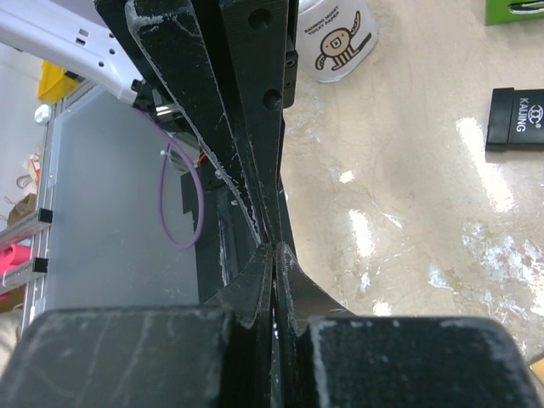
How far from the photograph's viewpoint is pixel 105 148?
2.209ft

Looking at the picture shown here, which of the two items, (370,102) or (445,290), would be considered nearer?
(445,290)

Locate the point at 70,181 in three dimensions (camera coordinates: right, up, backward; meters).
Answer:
(-0.449, 0.060, -0.716)

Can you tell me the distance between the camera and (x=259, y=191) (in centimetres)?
15.8

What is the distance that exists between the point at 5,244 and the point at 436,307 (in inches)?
35.17

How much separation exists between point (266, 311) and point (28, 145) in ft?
9.89

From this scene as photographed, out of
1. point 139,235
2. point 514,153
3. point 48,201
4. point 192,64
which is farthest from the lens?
point 48,201

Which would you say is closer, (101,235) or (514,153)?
(514,153)

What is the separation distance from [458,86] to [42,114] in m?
0.95

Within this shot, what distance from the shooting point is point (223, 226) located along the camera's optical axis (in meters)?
0.46

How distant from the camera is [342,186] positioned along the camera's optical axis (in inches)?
15.36

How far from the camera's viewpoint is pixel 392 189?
359 mm

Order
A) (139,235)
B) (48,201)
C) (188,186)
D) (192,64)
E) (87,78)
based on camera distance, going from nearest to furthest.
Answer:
(192,64)
(87,78)
(188,186)
(139,235)
(48,201)

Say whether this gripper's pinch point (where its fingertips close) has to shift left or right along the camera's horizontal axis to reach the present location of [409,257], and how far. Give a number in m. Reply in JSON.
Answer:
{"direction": "right", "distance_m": 0.132}

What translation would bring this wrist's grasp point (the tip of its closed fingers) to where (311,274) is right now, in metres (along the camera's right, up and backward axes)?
(0.039, -0.057, -0.233)

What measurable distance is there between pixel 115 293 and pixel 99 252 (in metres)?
0.09

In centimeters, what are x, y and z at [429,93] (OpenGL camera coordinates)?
(16.5, 12.7, -36.3)

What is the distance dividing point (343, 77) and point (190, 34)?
13.95 inches

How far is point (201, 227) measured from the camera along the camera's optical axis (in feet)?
1.48

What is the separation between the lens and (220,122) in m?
0.14

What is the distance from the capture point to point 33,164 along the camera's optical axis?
2383 mm

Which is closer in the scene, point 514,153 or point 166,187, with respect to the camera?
point 514,153

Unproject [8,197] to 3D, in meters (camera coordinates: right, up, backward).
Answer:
(-1.777, 0.076, -2.175)

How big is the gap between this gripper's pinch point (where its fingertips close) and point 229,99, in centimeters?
6.7

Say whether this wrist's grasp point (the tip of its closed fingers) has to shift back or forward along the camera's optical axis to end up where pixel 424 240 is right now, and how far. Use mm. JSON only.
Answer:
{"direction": "forward", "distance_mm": 180}

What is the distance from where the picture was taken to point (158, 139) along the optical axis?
0.59m

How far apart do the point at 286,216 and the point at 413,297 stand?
6.78 inches
